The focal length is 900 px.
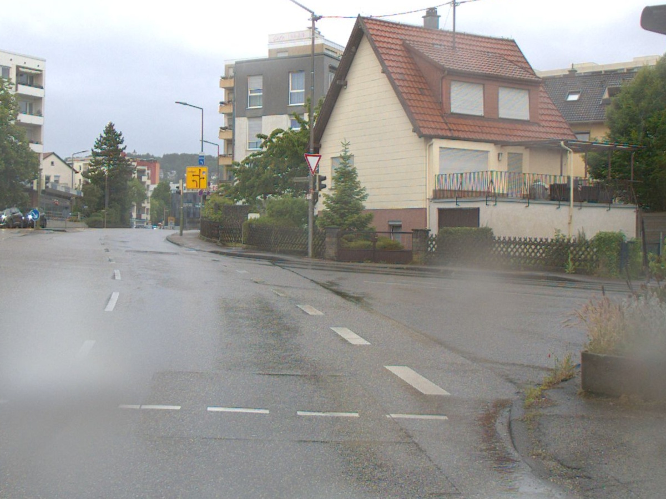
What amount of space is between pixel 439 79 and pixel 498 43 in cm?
658

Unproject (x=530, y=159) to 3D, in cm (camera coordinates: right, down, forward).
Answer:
(775, -337, 3587)

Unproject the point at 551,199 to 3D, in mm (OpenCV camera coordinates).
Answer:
(7619, -1692, 31943)

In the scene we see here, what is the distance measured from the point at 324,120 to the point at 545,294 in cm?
2103

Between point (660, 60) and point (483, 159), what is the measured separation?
1305 cm

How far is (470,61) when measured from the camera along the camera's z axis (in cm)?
3614

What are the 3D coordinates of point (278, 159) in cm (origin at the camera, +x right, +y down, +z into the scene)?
(-259, -408, 4228)

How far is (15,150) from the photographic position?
71640 mm

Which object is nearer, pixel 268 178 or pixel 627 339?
pixel 627 339

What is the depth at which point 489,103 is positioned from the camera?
1390 inches

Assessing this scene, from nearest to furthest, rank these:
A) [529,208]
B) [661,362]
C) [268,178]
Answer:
[661,362]
[529,208]
[268,178]

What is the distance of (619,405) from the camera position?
715 cm

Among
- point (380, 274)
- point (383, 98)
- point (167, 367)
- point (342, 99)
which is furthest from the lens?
point (342, 99)

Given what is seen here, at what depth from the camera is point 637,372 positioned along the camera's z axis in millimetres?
7254

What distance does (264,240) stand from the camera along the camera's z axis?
34.5 meters

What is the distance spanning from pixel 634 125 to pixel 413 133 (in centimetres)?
1295

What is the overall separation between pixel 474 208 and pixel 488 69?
6.72m

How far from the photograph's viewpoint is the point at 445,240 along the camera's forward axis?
97.2ft

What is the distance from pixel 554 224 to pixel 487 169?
3641 millimetres

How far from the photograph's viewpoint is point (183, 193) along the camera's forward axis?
2423 inches

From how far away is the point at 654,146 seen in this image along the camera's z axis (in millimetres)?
40786

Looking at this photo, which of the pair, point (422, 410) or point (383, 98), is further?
point (383, 98)

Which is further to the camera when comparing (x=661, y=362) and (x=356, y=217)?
(x=356, y=217)
